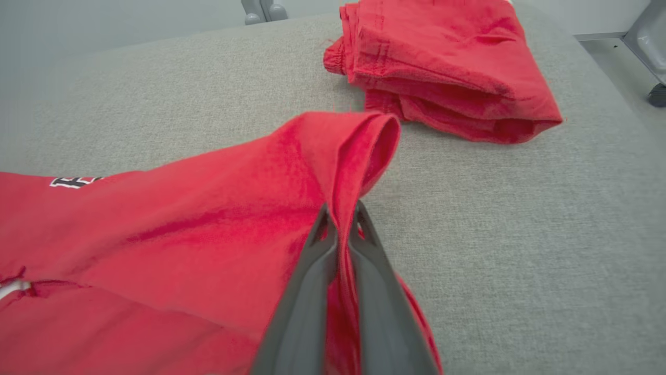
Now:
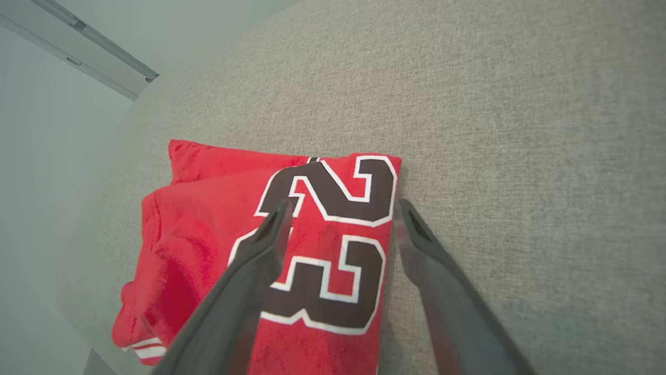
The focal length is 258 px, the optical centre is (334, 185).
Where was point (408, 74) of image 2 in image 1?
[166, 120]
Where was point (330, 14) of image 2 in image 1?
[135, 65]
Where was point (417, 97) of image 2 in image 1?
[166, 137]
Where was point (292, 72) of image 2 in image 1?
[88, 107]
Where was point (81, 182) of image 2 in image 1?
out of view
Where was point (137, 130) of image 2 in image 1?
out of view
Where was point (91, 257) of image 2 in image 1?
out of view
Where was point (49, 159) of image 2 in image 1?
out of view
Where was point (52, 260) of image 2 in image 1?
out of view
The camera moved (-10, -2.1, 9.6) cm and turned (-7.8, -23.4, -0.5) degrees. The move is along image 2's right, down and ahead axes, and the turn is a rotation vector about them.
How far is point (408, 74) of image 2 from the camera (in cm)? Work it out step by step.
In image 1: (166, 120)
Lens distortion: small
Corrected for the turn = (166, 120) rotated by (7.8, 23.4, 0.5) degrees = (287, 93)
Shift in x = 287 - 408 = -121 px
Pixels from centre = 287 - 334 = -47 px
Depth = (focal length * move right - pixels from centre * move ahead) / shift = (258 * (-10) - (-47) * 9.6) / (-121) = (-2580 - (-451.2)) / (-121) = -2128.8 / (-121) = 17.6 cm
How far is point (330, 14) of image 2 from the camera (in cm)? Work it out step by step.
In image 1: (135, 65)
Lens distortion: too large to triangulate
Depth ~ 25.3 cm
